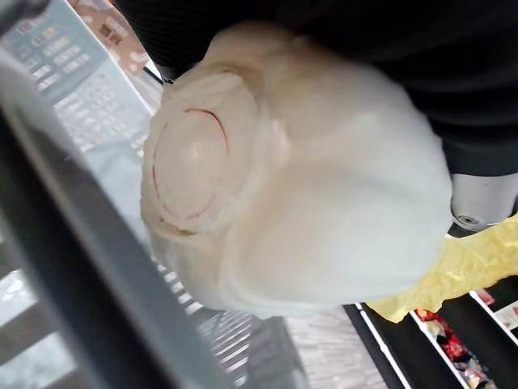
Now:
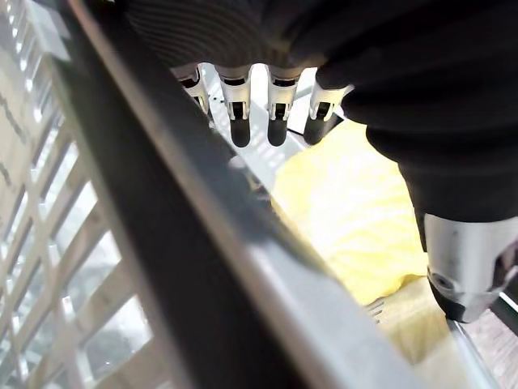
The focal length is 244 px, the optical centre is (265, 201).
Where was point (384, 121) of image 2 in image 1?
moved
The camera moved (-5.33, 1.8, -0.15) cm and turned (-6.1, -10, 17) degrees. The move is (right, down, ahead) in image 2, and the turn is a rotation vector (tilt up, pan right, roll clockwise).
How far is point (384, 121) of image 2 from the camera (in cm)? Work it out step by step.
In image 1: it moved, so can't triangulate
Depth by eye ≈ 6.7 cm
